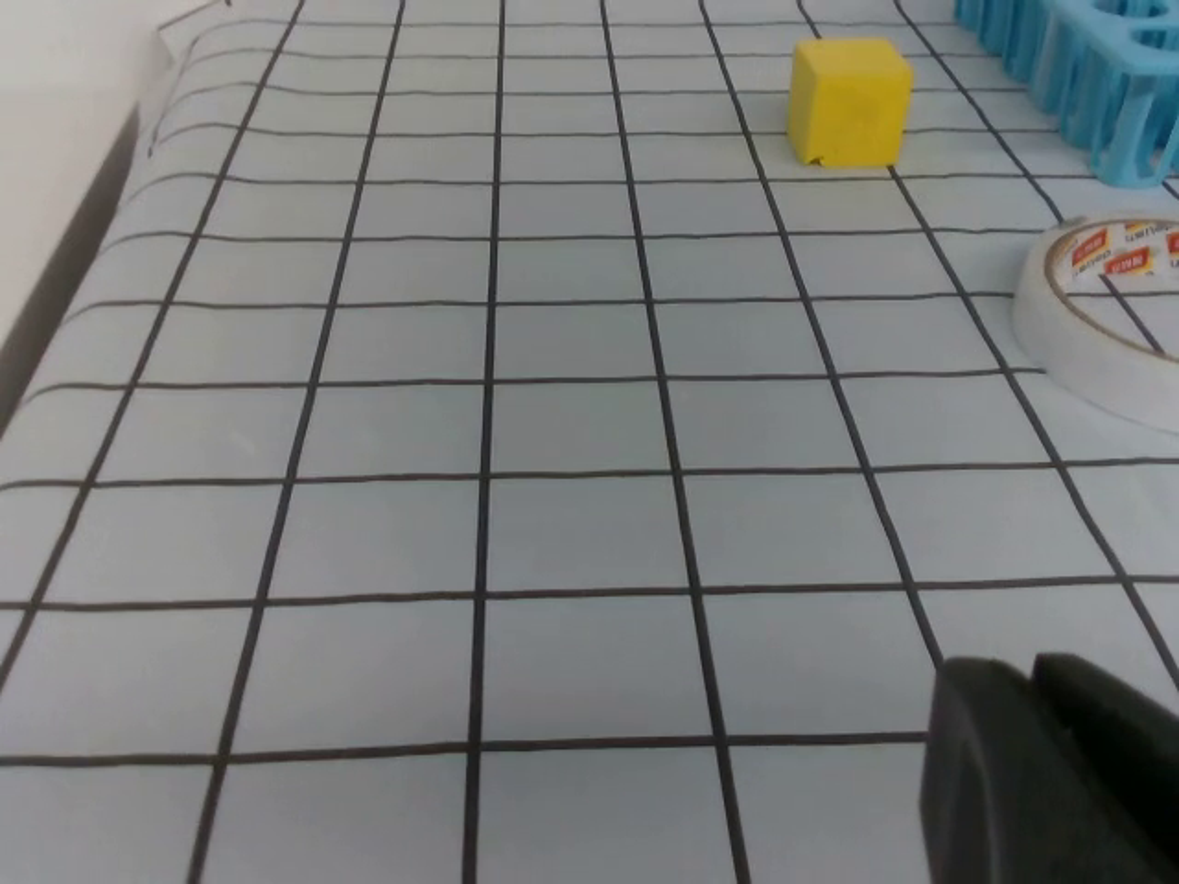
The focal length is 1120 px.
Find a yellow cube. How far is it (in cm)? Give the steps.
Pixel: (850, 104)
Endpoints: (789, 103), (909, 103)
Size in pixels = 909 − 789 = 120 px
Real size ≈ 4.6 cm
Distance from the camera = focal length × real size / size in pixels = 1120 × 4.6 / 120 = 42.9 cm
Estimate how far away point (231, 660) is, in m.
0.242
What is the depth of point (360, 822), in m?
0.212
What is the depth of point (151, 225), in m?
0.392
